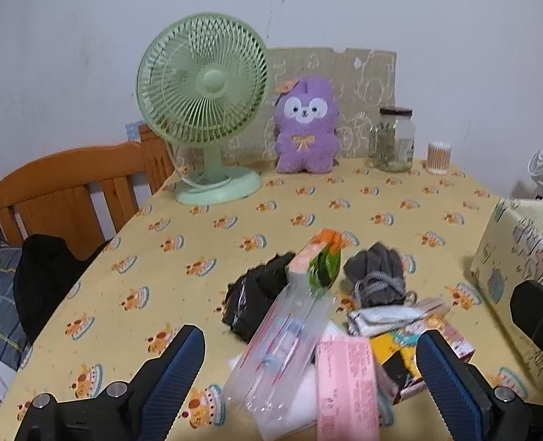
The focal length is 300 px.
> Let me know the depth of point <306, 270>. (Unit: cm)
23.7
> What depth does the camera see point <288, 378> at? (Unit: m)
0.165
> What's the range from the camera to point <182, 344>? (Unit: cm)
9.4
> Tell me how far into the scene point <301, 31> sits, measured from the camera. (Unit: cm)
59.1
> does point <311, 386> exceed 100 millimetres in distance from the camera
yes
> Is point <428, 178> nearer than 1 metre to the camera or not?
yes
